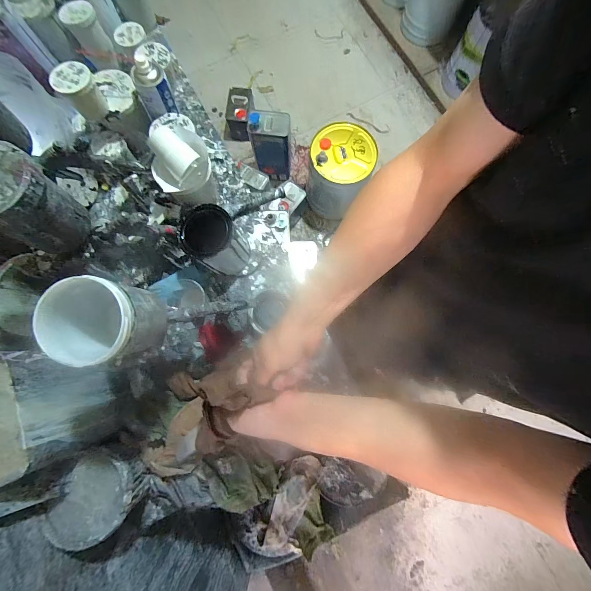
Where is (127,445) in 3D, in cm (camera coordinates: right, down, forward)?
(-30.0, 26.8, 53.1)

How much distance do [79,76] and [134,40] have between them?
0.280 meters

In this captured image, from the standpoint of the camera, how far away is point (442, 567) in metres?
1.214

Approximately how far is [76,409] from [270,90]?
1813 millimetres

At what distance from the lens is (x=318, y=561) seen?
1.229 meters

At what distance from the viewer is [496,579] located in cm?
120.4

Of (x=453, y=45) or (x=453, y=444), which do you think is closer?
(x=453, y=444)

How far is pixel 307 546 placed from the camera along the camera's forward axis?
0.879 metres

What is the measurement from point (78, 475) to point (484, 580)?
159.8cm

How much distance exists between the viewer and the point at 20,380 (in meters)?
0.402

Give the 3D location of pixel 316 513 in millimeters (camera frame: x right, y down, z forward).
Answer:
(63, 669, 909)

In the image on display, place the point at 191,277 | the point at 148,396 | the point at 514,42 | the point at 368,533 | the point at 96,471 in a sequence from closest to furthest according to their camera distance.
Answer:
the point at 514,42 → the point at 96,471 → the point at 148,396 → the point at 191,277 → the point at 368,533

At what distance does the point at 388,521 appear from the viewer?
127.5 centimetres

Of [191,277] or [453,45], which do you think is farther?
[453,45]

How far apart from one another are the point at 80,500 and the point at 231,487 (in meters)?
0.241

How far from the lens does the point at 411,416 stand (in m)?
0.332

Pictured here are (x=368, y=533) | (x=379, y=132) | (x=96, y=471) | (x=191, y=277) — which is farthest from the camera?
(x=379, y=132)

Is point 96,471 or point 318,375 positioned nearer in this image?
point 318,375

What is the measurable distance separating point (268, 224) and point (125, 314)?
0.841 meters

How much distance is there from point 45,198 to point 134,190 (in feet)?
1.080

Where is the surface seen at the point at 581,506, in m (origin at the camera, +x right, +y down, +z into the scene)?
(0.190, 0.140, 0.197)

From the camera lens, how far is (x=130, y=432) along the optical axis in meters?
0.543

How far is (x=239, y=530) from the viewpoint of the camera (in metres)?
0.902
